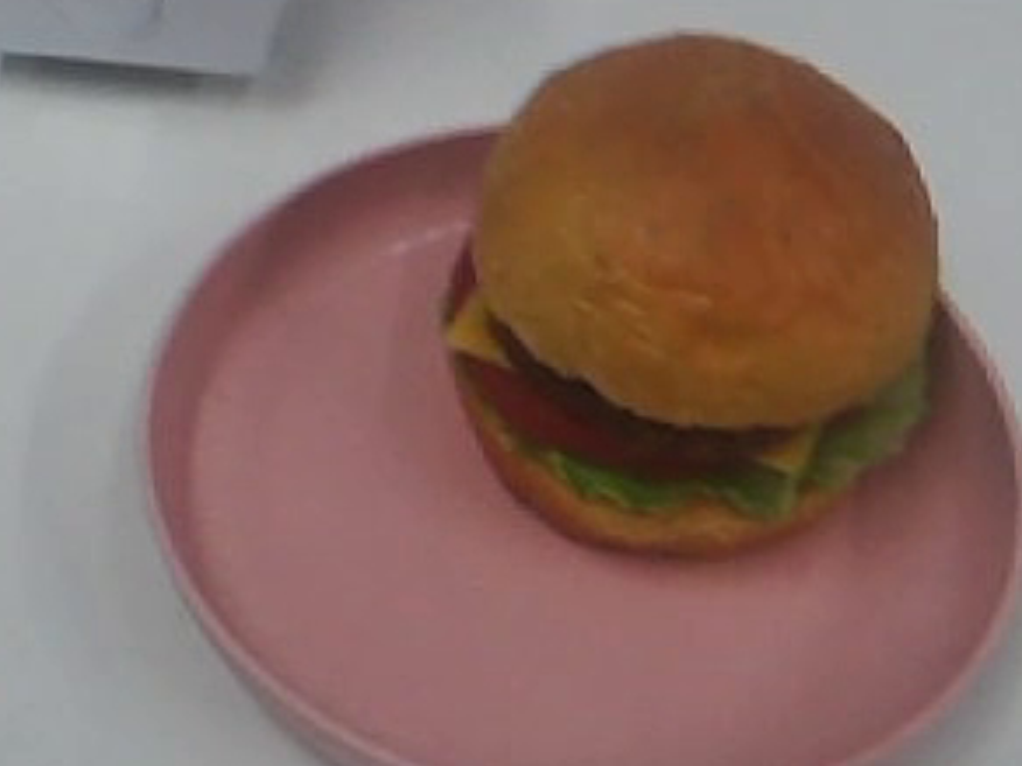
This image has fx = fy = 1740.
<question>distance from the pink plate near x=519, y=676 to the burger near x=687, y=299? [cm]</question>
<answer>9.9</answer>
<question>Grasp planning: width of the burger? [cm]</question>
<answer>11.3</answer>
<question>Need depth of the pink plate from the camera. [cm]</question>
<answer>40.6</answer>
